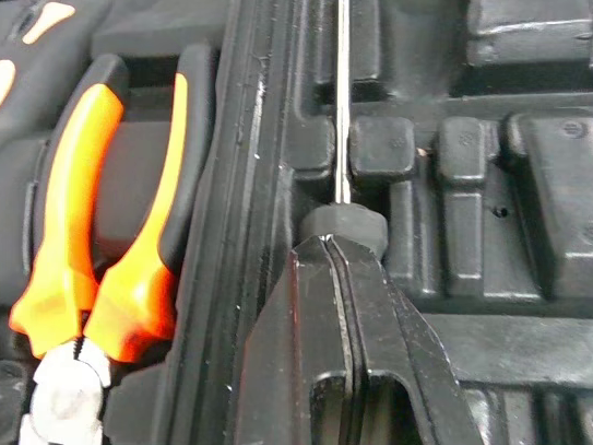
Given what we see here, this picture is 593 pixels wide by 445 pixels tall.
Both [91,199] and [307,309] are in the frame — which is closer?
[307,309]

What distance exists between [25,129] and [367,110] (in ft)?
0.365

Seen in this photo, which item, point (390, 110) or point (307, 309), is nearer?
point (307, 309)

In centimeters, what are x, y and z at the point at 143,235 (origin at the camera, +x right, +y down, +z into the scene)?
(-4.1, 0.3, 11.5)

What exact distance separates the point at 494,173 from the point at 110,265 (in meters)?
0.110

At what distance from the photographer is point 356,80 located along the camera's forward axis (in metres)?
0.139

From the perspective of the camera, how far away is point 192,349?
98mm

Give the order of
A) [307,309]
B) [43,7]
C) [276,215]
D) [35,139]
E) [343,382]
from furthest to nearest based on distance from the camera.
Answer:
[43,7] → [35,139] → [276,215] → [307,309] → [343,382]

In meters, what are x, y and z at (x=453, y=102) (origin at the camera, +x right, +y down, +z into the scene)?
(0.050, -0.038, 0.137)

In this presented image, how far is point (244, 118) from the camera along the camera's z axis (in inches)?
4.85

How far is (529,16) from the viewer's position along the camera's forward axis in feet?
0.419

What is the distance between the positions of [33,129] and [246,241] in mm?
88

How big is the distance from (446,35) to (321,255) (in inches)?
3.45

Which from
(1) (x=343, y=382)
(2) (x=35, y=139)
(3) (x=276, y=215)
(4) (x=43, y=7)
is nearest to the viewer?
(1) (x=343, y=382)

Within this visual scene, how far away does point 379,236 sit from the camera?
0.343 feet

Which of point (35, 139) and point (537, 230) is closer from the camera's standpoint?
point (537, 230)

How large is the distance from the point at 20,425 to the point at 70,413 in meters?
0.014

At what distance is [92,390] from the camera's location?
10.1cm

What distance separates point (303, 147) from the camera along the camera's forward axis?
12.2 cm

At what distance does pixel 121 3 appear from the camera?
159mm

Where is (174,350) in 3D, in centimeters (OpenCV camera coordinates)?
(-2.8, 2.9, 9.8)

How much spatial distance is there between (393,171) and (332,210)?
0.021m

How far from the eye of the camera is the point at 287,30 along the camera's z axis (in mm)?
136
